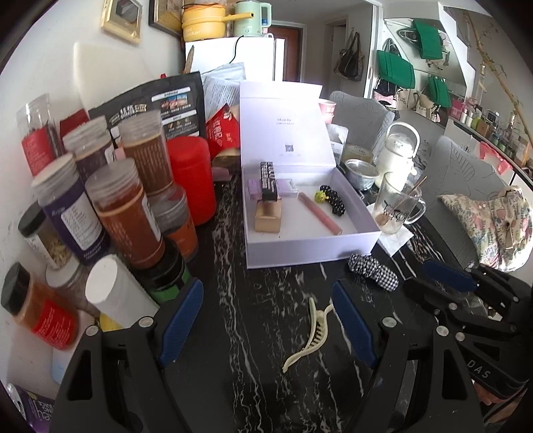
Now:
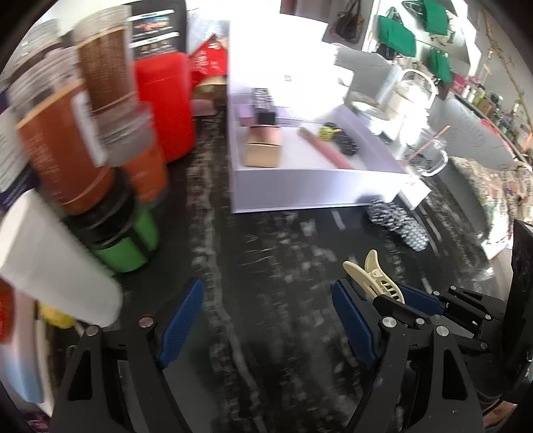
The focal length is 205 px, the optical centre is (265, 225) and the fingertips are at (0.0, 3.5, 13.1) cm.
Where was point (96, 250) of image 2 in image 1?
[152, 292]
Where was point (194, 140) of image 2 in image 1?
[216, 206]
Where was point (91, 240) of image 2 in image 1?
[150, 286]
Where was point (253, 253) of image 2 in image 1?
[259, 296]
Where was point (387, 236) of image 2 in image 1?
[363, 282]
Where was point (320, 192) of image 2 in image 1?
[309, 253]
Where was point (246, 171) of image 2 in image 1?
[254, 243]
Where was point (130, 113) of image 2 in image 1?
[170, 197]
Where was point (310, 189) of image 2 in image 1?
[301, 251]
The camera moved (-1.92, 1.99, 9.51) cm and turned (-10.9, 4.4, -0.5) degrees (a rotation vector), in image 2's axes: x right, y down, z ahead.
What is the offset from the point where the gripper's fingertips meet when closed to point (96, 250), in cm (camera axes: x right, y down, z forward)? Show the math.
Match in image 1: (152, 292)
Lens distortion: too large to triangulate
Depth by eye ≈ 12.5 cm
Right of the camera ≈ -13.9 cm
Down from the camera ≈ 2.1 cm
Offset = (right, down, depth) − fingertips = (-13.9, 2.1, 12.5) − (0.0, 3.5, 13.1) = (-13.9, -1.4, -0.6) cm
If I closed now, would that point be between the fingertips? no
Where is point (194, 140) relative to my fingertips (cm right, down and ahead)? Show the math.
Match in image 1: (216, 206)
Lens distortion: too large to triangulate
Depth by eye ≈ 28.4 cm
Right of the camera ≈ -10.9 cm
Down from the camera ≈ -13.2 cm
Offset = (right, down, depth) − fingertips = (-10.9, -13.2, 28.4) − (0.0, 3.5, 13.1) = (-10.9, -16.7, 15.3) cm
If I closed now, would that point be between the fingertips? no
